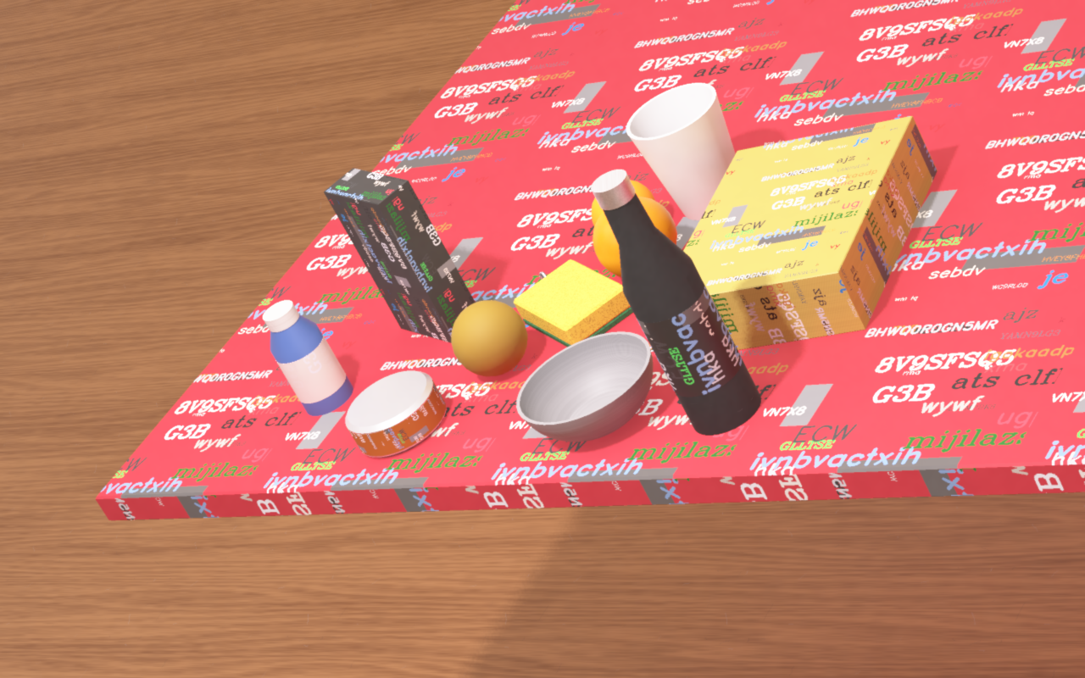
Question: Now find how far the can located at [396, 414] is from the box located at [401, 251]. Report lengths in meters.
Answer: 0.17 m

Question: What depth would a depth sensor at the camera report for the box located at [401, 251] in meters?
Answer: 2.76 m

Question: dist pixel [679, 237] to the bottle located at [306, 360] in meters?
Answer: 0.35 m

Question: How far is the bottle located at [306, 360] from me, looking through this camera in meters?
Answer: 2.78 m

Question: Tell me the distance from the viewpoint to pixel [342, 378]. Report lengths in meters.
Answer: 2.81 m

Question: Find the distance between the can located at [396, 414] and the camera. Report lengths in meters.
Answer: 2.67 m

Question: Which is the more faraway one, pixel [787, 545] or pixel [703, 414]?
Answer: pixel [787, 545]

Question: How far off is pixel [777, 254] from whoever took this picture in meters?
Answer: 2.56 m

